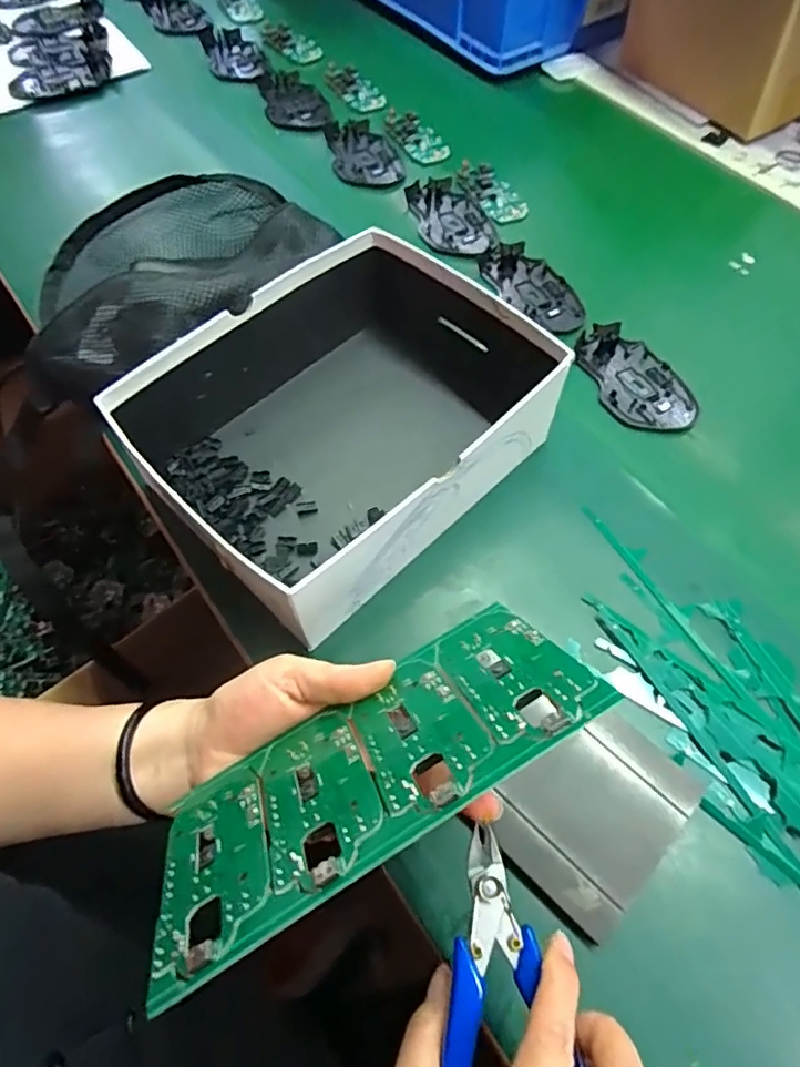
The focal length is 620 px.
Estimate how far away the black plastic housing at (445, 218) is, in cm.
62.1
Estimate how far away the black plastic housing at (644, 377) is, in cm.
51.3
